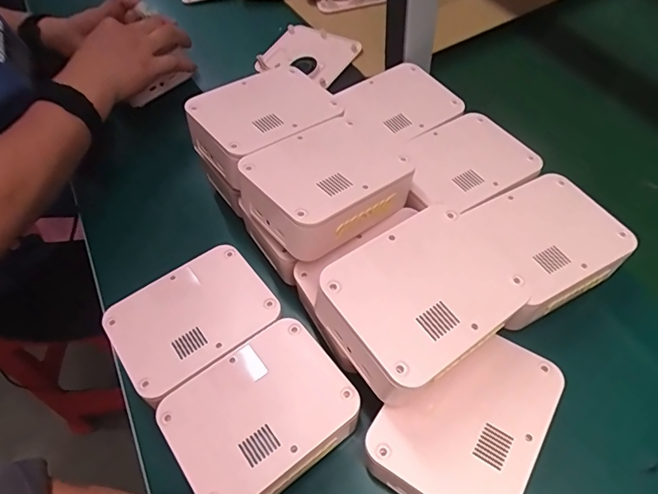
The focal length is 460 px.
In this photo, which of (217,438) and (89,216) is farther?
(89,216)

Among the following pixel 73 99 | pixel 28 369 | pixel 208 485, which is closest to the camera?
pixel 208 485

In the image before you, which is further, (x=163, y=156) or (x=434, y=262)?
(x=163, y=156)

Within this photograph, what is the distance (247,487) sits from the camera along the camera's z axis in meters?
0.301

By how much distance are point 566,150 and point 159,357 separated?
0.465 meters

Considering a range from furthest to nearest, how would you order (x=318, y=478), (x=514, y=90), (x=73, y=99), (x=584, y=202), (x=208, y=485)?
(x=514, y=90) → (x=73, y=99) → (x=584, y=202) → (x=318, y=478) → (x=208, y=485)

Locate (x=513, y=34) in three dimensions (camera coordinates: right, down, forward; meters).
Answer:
(0.237, -0.272, 0.589)

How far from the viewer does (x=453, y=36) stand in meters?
0.660

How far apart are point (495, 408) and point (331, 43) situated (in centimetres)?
49.1

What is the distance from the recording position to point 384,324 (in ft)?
0.958

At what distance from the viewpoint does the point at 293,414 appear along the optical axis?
1.085ft

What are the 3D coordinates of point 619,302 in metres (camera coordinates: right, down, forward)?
(0.249, 0.047, 0.394)

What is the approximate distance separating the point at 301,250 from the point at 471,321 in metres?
0.134

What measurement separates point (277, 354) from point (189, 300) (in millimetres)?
93

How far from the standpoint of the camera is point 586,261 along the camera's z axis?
0.359m

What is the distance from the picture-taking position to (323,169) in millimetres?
371

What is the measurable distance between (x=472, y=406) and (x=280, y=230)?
189 mm

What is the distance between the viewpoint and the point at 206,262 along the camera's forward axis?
0.415 meters

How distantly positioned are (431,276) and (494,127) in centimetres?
21.8

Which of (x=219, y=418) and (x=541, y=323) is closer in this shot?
(x=219, y=418)

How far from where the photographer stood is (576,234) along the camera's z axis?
37.7 cm

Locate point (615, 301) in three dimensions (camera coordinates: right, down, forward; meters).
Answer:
(0.247, 0.047, 0.394)

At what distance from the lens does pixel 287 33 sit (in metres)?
0.636
